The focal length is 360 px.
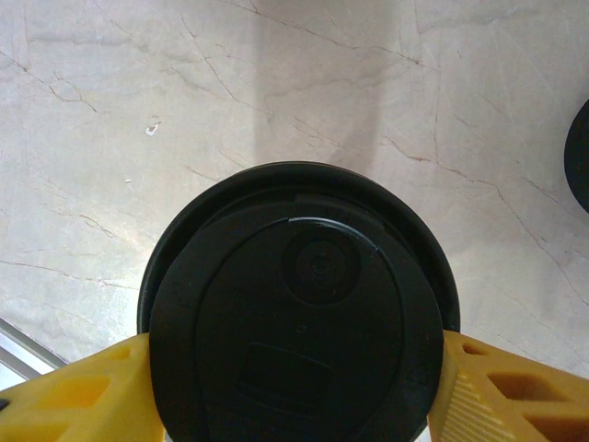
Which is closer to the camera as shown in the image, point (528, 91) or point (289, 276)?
point (289, 276)

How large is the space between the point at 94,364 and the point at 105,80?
19.7cm

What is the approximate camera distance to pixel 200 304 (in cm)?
8.4

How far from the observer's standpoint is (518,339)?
21.3 centimetres

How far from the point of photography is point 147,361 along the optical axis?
0.270 ft

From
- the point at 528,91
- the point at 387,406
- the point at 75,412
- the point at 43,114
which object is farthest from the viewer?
the point at 43,114

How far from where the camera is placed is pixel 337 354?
3.30 inches

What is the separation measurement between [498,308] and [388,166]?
0.348 feet

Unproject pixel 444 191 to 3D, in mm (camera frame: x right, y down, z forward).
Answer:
(89, -18, 208)

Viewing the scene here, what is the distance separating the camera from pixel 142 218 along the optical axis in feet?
0.739

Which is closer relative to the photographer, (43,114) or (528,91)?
(528,91)

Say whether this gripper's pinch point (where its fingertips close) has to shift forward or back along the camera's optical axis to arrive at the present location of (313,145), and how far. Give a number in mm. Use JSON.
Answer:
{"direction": "forward", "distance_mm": 119}

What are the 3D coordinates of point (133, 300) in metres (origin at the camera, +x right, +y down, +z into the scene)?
(-0.100, 0.050, 0.231)

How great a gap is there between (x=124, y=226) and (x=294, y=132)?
121mm

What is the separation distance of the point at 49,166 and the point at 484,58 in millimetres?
268

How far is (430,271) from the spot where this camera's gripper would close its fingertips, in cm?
4.3

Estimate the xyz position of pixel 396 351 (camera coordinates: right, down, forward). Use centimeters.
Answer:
(2.5, 3.0, 8.4)

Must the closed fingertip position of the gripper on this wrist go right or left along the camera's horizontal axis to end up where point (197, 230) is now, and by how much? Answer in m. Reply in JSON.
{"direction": "left", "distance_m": 0.027}

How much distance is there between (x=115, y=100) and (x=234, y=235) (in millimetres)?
182

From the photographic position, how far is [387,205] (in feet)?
0.317

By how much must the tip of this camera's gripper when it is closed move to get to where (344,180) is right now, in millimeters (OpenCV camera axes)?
(13, -46, 3)

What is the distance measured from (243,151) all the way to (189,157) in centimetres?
3.4

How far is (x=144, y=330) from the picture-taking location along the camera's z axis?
0.307 feet

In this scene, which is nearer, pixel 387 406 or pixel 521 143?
pixel 387 406

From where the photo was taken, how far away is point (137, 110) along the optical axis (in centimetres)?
21.9

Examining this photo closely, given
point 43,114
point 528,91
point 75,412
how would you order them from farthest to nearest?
point 43,114
point 528,91
point 75,412

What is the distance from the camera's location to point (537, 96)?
0.199m
